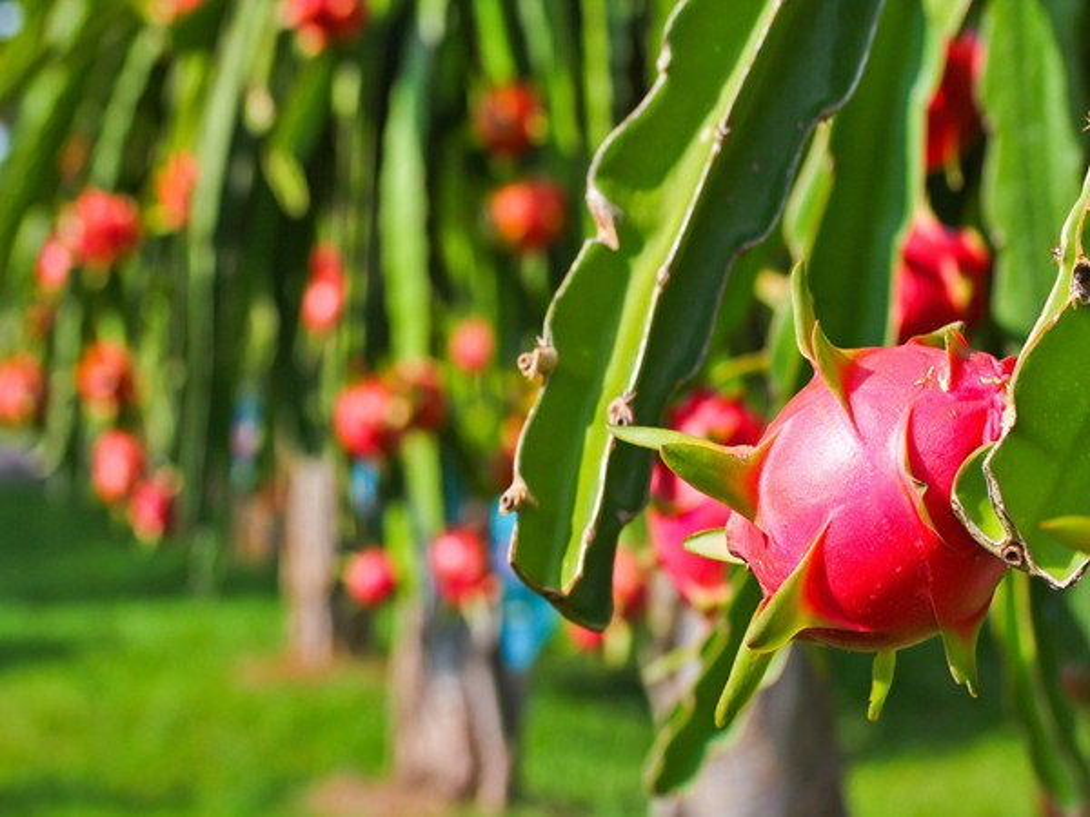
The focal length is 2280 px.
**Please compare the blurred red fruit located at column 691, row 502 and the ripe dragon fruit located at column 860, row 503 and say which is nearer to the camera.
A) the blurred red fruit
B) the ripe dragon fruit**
B

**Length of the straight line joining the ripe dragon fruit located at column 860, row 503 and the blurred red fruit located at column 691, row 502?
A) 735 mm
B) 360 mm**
B

